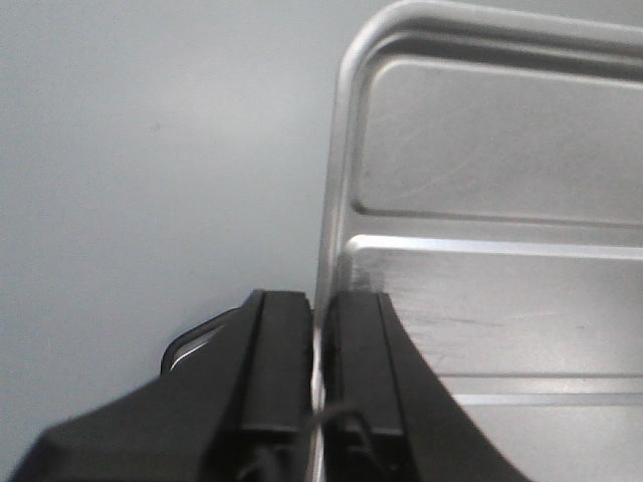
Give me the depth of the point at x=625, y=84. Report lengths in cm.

13.3

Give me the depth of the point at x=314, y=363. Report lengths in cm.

11.8

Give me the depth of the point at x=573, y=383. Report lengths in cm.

15.8

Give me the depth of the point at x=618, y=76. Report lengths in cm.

13.3

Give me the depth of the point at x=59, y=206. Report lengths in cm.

96.5

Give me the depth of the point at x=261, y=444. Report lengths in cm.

7.8

